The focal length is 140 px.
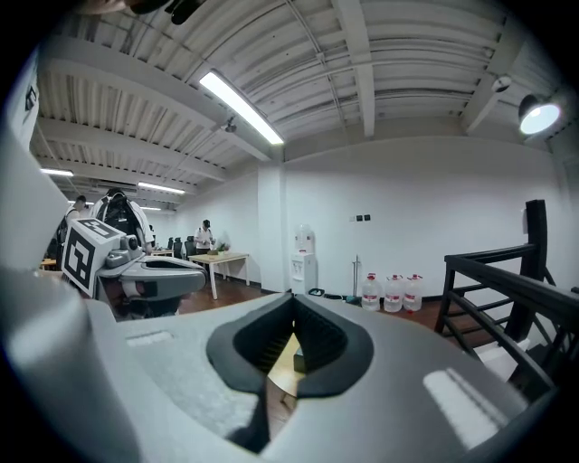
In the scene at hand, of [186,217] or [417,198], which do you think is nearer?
[417,198]

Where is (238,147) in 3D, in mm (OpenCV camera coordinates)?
(-1085, -1603, 2203)

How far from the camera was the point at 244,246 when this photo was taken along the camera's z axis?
9.070 ft

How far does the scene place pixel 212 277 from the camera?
6.665 feet

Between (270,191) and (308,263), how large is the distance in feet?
4.309

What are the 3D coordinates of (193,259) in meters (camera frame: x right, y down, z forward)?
(-2.091, 0.529, 2.370)

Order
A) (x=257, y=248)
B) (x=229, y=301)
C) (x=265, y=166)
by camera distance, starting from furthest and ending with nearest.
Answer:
1. (x=257, y=248)
2. (x=265, y=166)
3. (x=229, y=301)

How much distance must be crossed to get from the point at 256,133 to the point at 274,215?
1363 mm

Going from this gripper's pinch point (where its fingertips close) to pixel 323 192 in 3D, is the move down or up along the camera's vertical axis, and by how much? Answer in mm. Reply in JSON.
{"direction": "up", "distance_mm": 681}

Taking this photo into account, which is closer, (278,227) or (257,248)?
(278,227)

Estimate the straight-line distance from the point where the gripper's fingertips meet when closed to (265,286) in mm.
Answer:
2428

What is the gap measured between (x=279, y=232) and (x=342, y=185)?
3.906 feet

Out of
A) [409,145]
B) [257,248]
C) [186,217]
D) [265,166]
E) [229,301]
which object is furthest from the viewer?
[186,217]

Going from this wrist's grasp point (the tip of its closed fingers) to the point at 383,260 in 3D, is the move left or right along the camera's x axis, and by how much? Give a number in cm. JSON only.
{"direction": "right", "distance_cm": 116.6}

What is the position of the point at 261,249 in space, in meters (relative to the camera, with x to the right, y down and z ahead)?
(-0.596, 0.264, 2.304)

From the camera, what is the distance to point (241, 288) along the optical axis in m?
2.540

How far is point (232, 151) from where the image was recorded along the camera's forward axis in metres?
2.286

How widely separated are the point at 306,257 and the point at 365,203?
1106mm

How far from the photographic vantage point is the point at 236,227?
286.0 cm

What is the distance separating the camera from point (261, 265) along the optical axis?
231.8 cm

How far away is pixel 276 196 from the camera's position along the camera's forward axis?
216.0 centimetres

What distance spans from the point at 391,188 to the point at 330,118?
1.303 m

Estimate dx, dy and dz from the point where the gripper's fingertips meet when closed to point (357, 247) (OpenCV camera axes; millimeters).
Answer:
(854, 135, 1705)

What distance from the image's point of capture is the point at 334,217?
1947mm

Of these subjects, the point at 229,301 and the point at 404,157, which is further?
the point at 229,301

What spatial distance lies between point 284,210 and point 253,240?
3.087 ft

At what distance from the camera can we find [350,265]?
1.856 m
